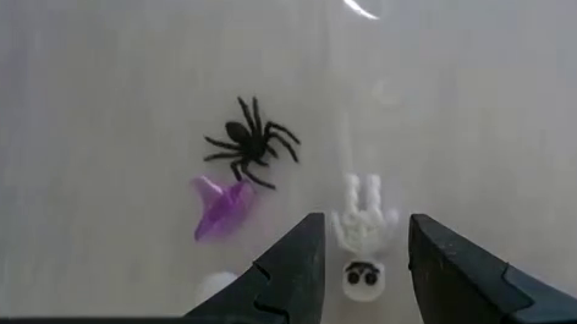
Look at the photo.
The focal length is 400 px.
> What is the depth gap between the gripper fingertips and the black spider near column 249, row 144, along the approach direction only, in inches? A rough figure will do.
1in.
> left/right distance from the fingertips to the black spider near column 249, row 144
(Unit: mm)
Left by 40mm.
